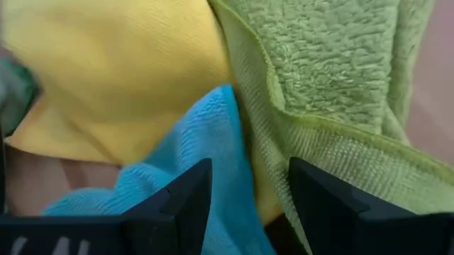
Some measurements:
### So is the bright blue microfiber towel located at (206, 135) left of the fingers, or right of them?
Left.

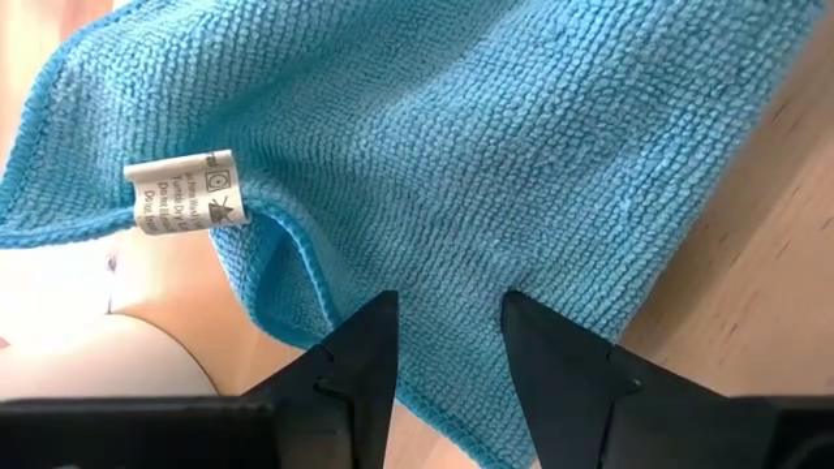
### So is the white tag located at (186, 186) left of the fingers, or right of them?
Left.

